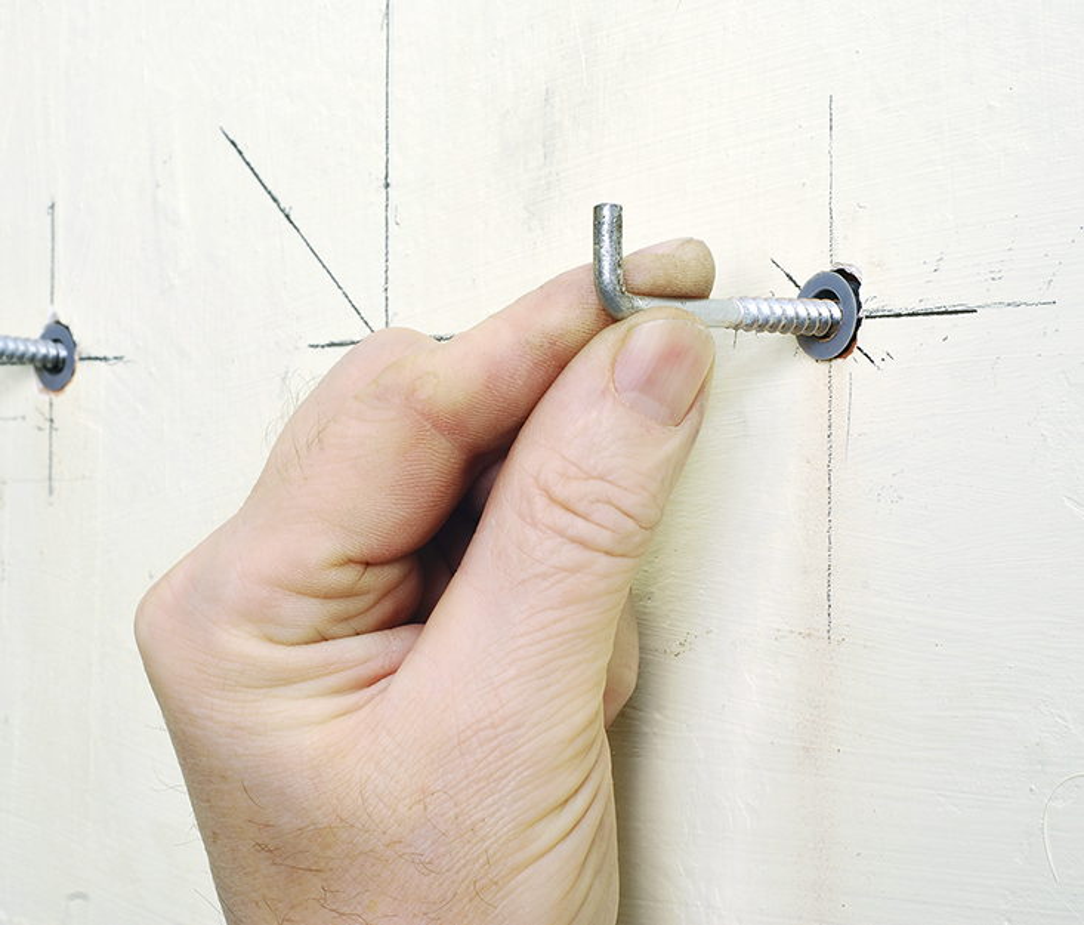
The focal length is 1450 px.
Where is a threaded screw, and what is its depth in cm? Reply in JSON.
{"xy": [743, 313], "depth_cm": 28.2}
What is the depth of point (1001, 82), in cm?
28.5
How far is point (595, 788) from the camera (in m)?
0.296
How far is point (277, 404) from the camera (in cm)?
39.4
